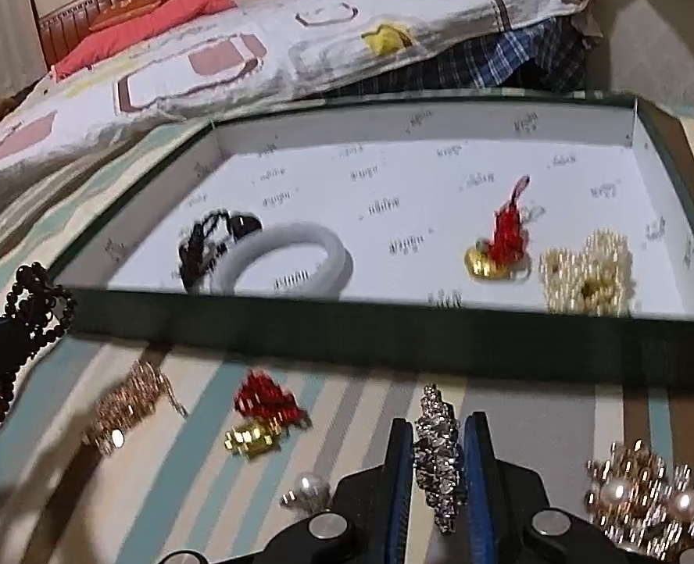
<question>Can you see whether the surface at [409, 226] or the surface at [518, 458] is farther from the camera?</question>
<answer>surface at [409, 226]</answer>
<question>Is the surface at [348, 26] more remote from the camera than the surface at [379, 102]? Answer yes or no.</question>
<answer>Yes.</answer>
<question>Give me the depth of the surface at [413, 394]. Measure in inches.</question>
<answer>6.5</answer>
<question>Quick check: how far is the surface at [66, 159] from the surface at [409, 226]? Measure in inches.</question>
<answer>23.5</answer>
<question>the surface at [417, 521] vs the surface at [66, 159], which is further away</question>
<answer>surface at [66, 159]</answer>
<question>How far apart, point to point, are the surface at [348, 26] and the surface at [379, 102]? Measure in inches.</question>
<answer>21.3</answer>
